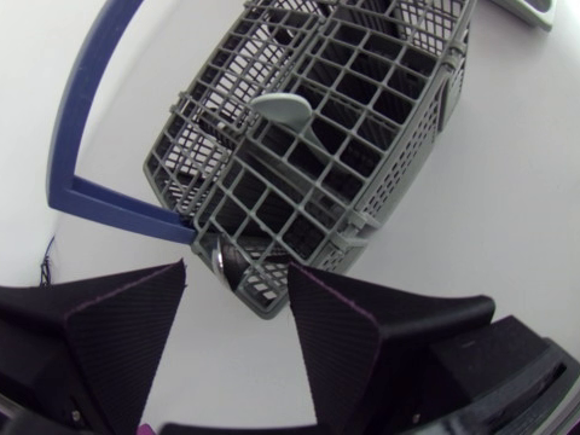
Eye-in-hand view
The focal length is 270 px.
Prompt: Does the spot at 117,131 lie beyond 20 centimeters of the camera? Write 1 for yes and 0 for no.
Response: 1

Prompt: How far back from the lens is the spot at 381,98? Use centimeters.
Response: Approximately 11.6 centimeters.

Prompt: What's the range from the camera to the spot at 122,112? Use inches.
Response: It's 17.3 inches away.

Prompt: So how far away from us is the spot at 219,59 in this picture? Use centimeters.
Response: Depth: 16.5 centimeters.

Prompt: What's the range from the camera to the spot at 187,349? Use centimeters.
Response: That's 29.6 centimeters.

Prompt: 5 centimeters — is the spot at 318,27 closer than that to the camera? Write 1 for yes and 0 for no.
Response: 0

